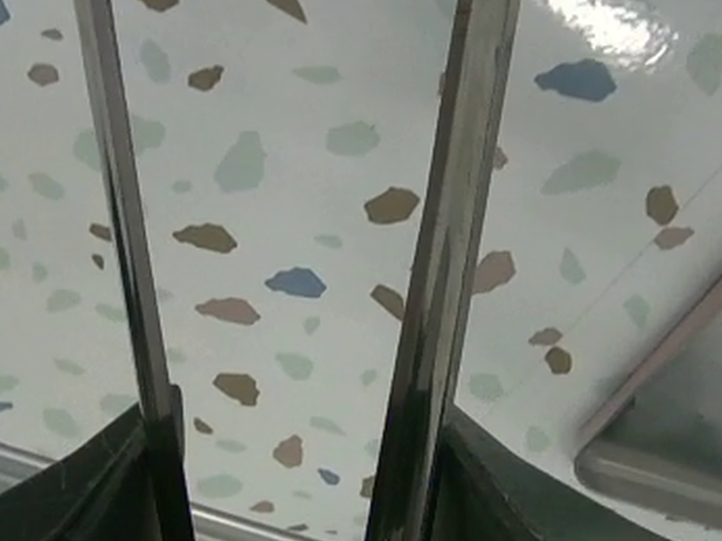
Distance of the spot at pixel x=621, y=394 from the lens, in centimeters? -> 28.5
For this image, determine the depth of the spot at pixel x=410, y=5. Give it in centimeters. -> 20.0
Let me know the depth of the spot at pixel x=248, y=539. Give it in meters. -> 0.360
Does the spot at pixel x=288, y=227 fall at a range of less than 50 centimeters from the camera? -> yes
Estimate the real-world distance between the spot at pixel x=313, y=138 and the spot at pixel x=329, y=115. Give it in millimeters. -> 8
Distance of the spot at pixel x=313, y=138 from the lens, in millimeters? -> 226
